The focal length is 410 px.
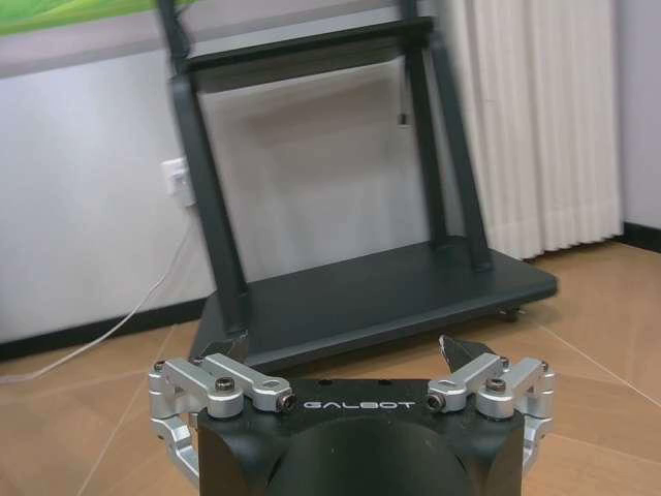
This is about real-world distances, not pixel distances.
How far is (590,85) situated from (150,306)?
1.230m

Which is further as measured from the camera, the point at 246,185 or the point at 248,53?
the point at 246,185

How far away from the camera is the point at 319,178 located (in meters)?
1.065

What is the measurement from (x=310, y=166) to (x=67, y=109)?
1.958 feet

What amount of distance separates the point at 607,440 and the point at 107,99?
1.152 meters

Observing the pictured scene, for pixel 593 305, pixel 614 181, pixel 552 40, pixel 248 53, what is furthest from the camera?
pixel 614 181

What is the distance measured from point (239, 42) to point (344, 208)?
481 millimetres

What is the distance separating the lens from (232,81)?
852mm

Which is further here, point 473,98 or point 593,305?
point 473,98

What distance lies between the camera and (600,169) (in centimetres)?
98.5

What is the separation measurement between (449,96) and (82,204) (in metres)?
0.908

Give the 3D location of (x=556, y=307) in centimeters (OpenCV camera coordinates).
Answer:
(46.7, 11.3, 81.2)

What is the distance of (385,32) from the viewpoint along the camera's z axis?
0.734m

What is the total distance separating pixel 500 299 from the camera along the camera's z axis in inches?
28.05

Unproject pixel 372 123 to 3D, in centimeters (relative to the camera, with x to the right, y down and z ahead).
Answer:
(12.2, -33.3, 104.7)

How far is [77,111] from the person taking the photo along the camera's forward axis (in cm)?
96.1

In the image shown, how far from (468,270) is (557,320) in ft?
0.620

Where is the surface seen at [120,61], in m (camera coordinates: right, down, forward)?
(-0.484, -0.450, 0.946)

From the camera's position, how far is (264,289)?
3.232 feet

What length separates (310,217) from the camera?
1086 mm

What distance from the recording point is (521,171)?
0.964m

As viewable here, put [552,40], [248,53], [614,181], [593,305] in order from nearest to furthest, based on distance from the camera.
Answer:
1. [248,53]
2. [593,305]
3. [552,40]
4. [614,181]

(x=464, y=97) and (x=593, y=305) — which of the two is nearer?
(x=593, y=305)
